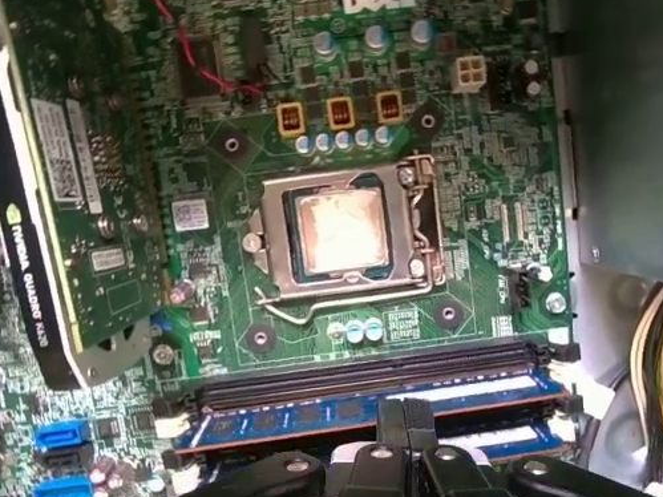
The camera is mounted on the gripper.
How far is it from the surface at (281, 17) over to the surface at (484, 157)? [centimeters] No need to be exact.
9cm
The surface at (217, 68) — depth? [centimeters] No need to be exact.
20cm
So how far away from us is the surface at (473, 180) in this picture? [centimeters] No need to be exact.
20cm
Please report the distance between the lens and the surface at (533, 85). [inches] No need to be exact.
7in
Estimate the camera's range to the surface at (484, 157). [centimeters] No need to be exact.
20cm
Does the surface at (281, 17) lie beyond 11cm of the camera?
Yes
